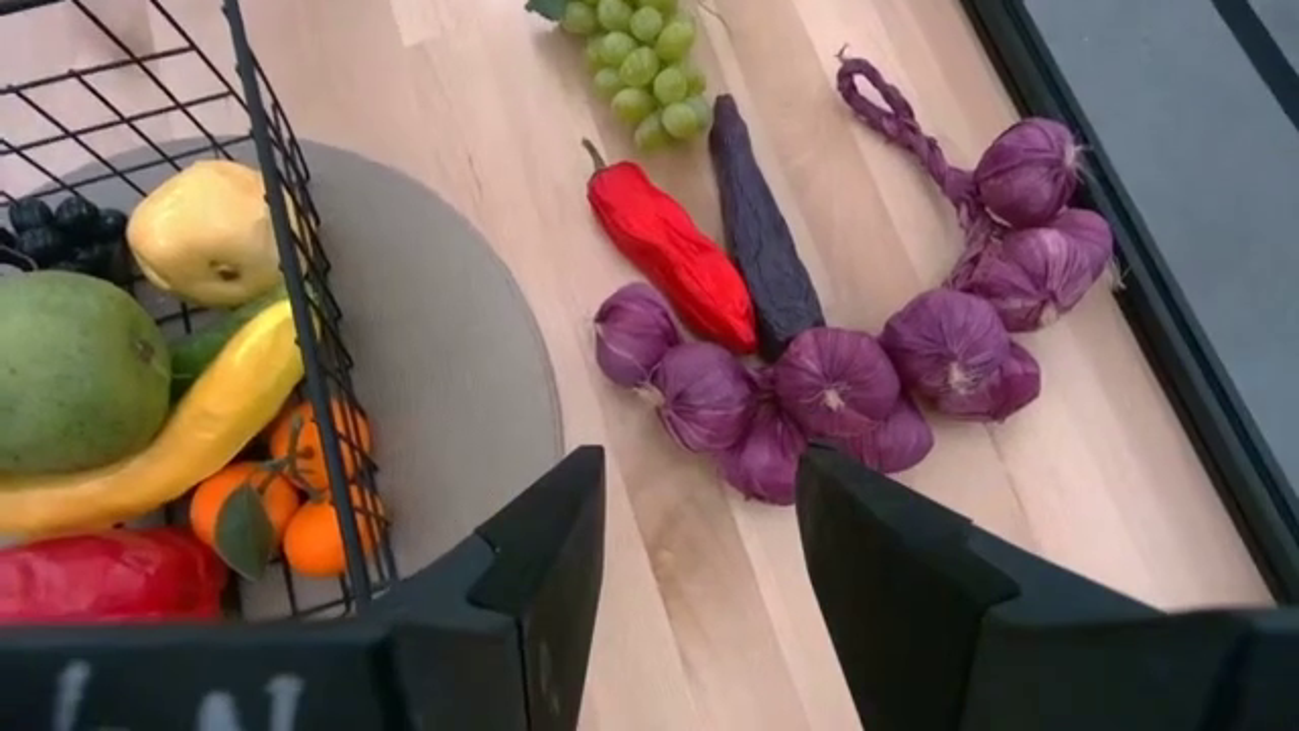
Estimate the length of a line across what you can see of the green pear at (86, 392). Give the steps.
True size ~ 7.7 cm
Edge pixels: (86, 275), (86, 470)
Apparent size = 470 - 275 = 195 px
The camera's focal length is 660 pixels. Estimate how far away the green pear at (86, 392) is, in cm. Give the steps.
Distance from the camera = focal length * true size / apparent size = 660 * 7.7 / 195 = 26.1 cm
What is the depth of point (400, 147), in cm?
38.0
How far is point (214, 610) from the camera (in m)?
0.29
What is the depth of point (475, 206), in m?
0.37
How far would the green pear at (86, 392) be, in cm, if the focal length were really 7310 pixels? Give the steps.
Distance from the camera = focal length * true size / apparent size = 7310 * 7.7 / 195 = 288.7 cm
